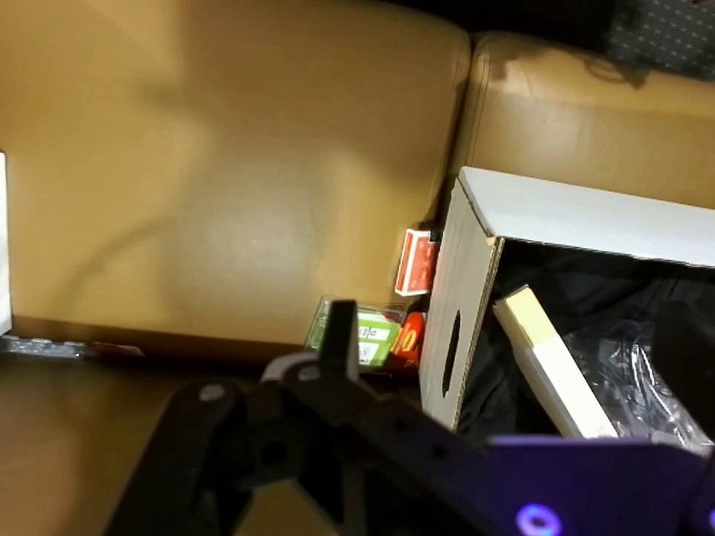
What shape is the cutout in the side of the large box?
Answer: It is a long, narrow slot with rounded ends.
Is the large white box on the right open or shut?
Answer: Open
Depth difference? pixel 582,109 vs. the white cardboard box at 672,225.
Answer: About 10.1 cm
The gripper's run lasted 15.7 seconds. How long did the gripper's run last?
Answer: The gripper's run lasted 15.7 seconds.
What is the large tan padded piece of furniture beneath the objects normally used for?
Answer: It is normally used for sitting on.
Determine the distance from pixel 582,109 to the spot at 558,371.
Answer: About 37.7 cm
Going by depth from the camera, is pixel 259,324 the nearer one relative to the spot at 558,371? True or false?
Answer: False
